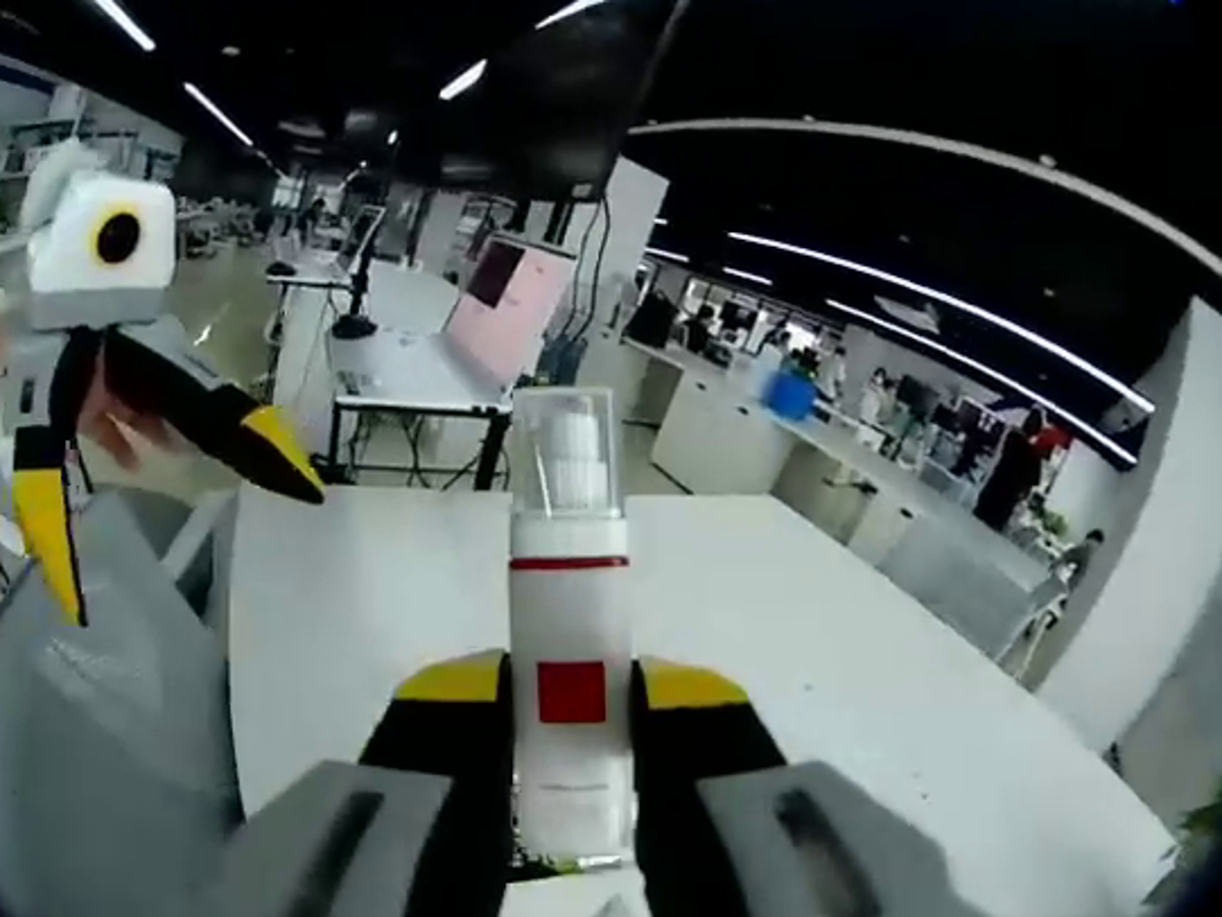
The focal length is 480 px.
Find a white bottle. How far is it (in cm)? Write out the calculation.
Position in the image: (568, 518)
Opposite edges: (512, 630), (632, 627)
Apparent span = √((632 - 512)² + (630 - 627)²) = 120 px
Physical span ≈ 2.8 cm
Depth = focal length × physical span / apparent span = 480 × 2.8 / 120 = 11.2 cm
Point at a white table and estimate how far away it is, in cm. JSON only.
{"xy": [834, 631], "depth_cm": 63.1}
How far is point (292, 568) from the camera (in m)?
0.41
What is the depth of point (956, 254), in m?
2.69
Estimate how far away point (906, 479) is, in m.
2.45
